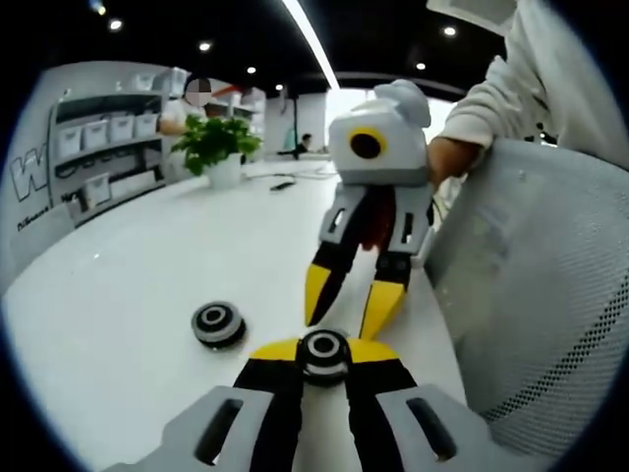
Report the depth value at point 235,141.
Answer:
63.0 cm.
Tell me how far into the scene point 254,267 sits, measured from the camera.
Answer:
23.7 cm.
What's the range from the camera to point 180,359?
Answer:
11.5 cm.
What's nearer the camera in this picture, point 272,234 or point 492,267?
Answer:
Point 492,267.
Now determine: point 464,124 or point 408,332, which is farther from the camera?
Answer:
Point 464,124.
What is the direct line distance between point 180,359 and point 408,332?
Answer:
18.3 cm.
